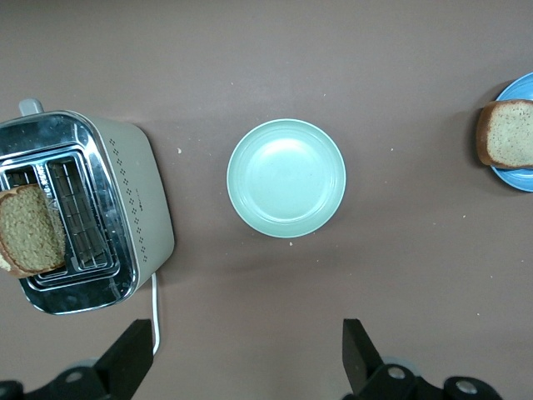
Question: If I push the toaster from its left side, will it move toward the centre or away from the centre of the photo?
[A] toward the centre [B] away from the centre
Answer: [A]

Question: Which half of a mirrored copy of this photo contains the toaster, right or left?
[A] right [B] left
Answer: [A]

